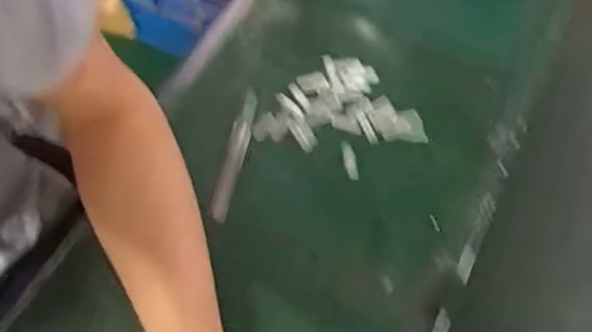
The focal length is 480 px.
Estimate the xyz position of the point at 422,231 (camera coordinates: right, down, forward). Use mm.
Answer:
(101, 53, 384)

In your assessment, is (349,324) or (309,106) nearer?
(349,324)

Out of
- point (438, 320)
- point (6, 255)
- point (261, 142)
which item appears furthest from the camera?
point (6, 255)

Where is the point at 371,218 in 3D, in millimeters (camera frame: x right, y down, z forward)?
(62, 43, 396)

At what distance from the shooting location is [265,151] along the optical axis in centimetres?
42.1

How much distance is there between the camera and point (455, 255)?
37.4 cm

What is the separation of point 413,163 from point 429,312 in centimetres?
12.4

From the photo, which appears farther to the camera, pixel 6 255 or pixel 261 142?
pixel 6 255

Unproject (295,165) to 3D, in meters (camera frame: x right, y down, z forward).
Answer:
(0.000, 0.000, 0.417)

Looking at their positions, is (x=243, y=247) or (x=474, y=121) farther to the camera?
(x=474, y=121)

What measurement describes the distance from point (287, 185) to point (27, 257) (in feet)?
1.009

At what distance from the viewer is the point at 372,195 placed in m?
0.403

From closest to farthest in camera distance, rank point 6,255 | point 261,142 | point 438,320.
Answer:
point 438,320
point 261,142
point 6,255

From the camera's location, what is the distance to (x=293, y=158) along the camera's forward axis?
42.0 cm

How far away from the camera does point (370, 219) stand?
39.6cm

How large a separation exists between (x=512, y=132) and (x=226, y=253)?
0.272m

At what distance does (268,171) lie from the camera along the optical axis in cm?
41.5

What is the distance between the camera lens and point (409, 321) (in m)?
0.358

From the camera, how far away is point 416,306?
14.25 inches

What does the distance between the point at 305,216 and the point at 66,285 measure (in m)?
0.192

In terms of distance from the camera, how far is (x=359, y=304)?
0.368 meters

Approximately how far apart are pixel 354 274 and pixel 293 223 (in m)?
0.064

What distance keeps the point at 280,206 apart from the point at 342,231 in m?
0.055
